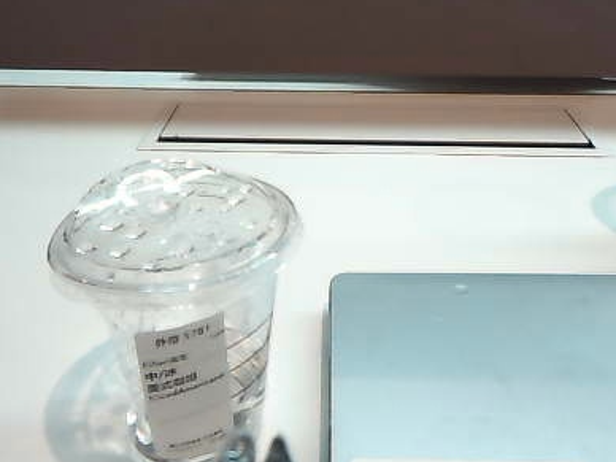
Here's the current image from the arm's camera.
Q: How far apart are the white label near (183,373) and the laptop near (570,394) in real space, point to point (m)?
A: 0.172
Q: I'd like the distance from the camera to the coffee cup near (173,316). Answer in m.
A: 0.263
Q: I'm trying to figure out how much farther back the laptop near (570,394) is than the white label near (183,373). Any idea (m)?
A: 0.048
Q: distance camera the surface at (475,226)
Answer in m.
A: 0.495
Q: Range to the surface at (361,103) (m)?
A: 0.706
